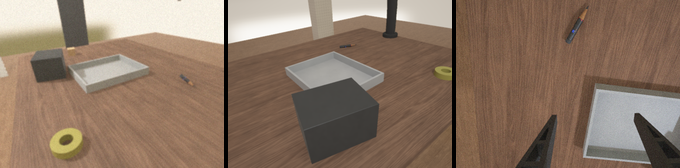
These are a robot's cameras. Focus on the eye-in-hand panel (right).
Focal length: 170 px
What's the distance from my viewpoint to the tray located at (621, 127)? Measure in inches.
20

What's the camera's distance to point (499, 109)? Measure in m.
0.51

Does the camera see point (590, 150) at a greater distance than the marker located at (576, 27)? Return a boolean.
True

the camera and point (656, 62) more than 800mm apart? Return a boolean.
False

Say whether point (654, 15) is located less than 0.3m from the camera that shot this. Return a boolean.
False

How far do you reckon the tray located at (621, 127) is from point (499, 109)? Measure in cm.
36

